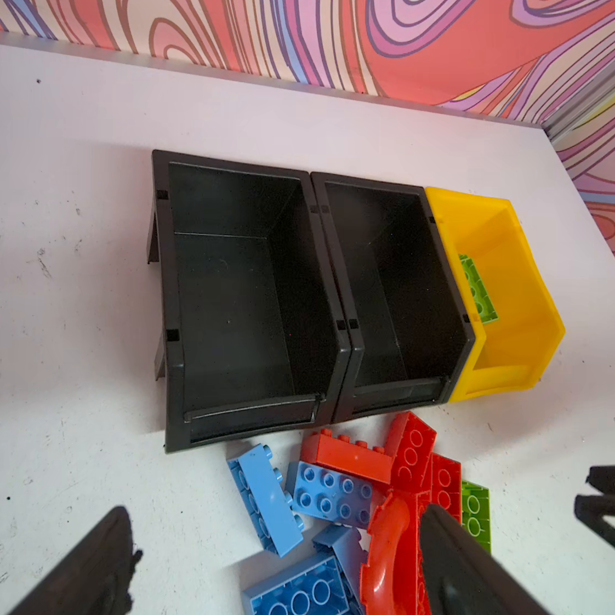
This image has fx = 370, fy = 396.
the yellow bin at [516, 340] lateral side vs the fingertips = right
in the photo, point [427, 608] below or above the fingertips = below
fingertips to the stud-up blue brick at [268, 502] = 17 centimetres
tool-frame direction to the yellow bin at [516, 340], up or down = down
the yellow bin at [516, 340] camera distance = 39 centimetres
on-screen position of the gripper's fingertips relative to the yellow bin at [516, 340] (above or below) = below
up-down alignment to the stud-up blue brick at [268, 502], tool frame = 13 centimetres down
